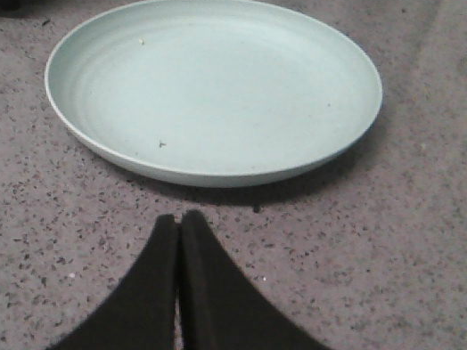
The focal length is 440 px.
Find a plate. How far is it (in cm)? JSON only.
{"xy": [191, 91], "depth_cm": 28.7}
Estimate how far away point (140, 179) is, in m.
0.23
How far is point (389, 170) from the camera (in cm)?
23.9
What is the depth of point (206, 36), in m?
0.34
